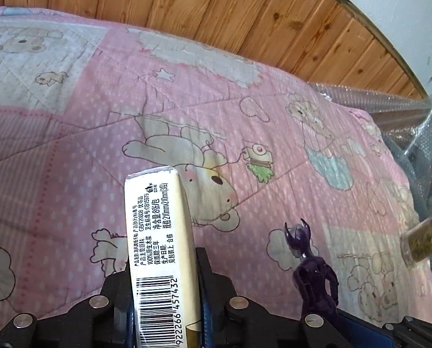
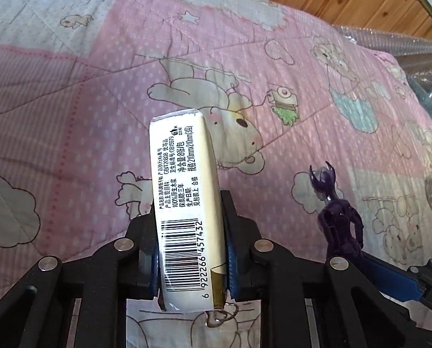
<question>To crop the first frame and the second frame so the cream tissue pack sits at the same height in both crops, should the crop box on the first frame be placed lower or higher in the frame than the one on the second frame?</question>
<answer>Lower.</answer>
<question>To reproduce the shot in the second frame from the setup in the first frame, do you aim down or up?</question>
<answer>Down.</answer>
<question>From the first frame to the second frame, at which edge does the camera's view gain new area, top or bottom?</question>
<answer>Bottom.</answer>
